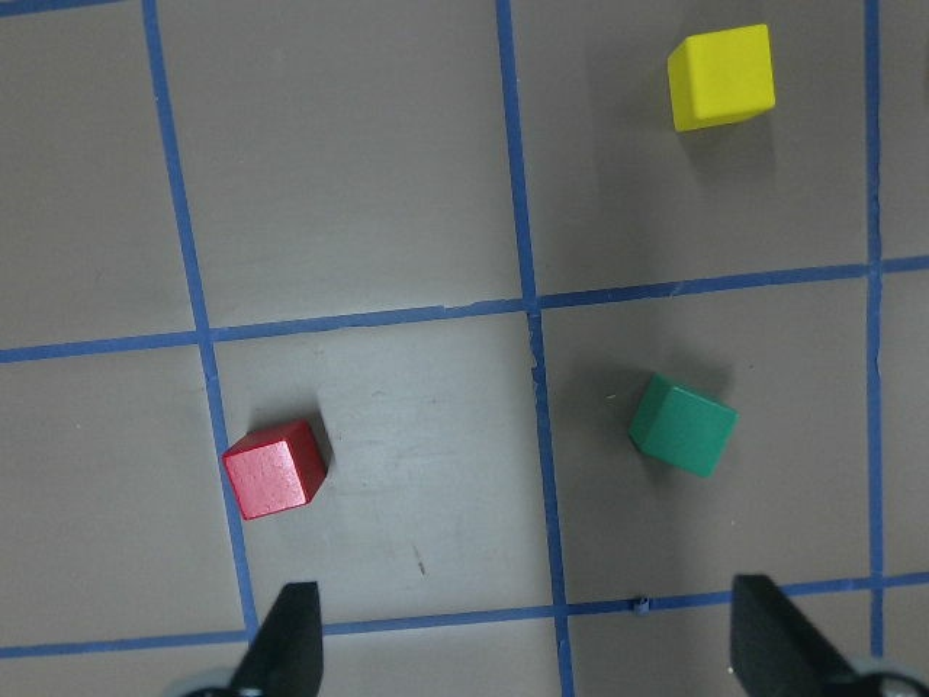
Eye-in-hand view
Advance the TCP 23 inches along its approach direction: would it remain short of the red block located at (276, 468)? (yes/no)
No.

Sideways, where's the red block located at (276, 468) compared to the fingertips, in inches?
Left by 5.7 inches.

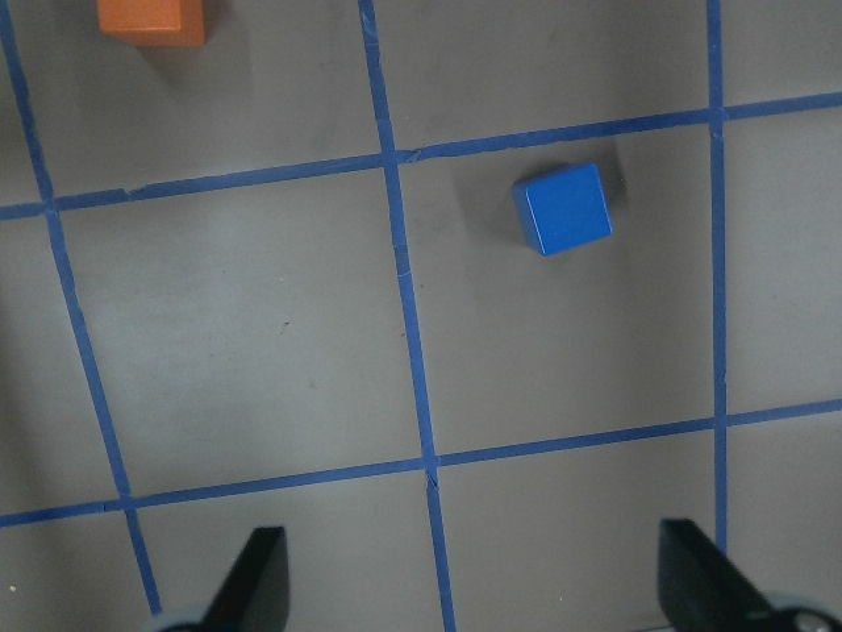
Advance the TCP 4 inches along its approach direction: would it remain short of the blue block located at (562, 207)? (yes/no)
Yes.

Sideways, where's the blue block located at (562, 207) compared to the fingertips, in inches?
Right by 3.1 inches.

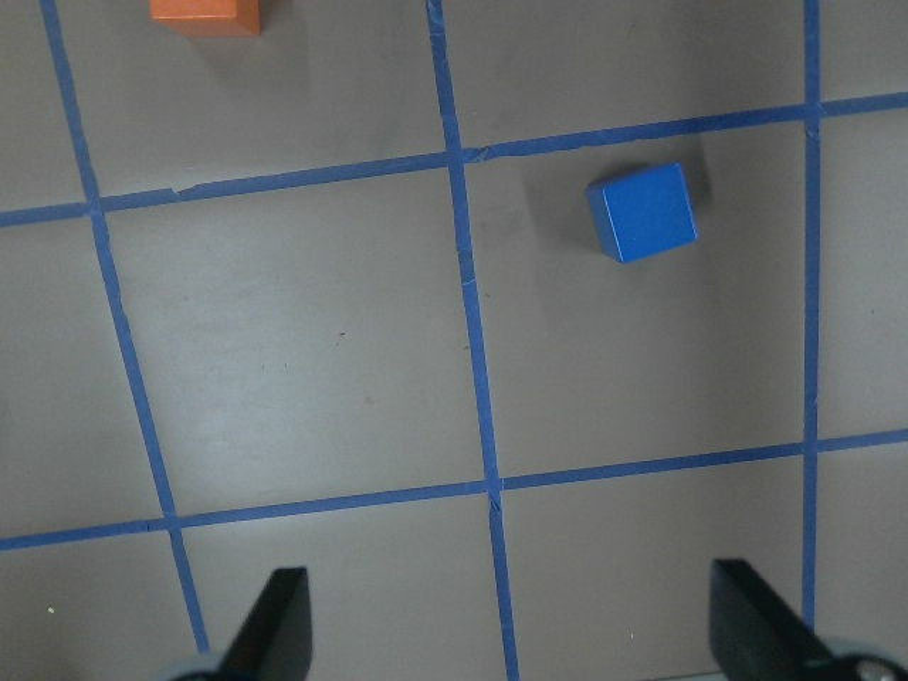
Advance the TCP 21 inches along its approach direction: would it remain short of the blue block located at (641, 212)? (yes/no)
No.

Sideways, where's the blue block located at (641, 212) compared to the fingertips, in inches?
Right by 3.9 inches.

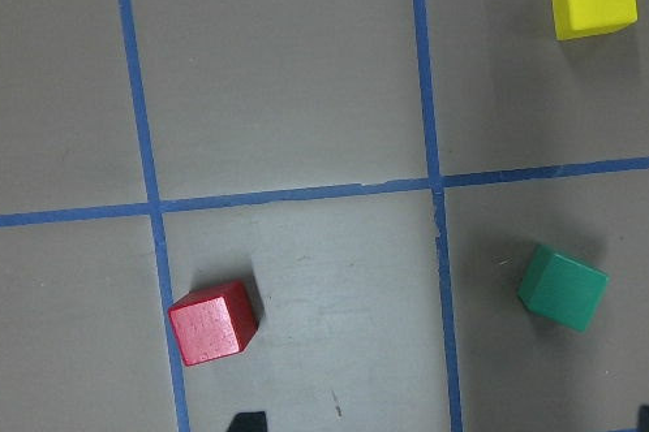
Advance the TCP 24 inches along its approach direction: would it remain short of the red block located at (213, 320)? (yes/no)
No.

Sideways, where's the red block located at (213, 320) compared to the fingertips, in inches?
Left by 6.4 inches.

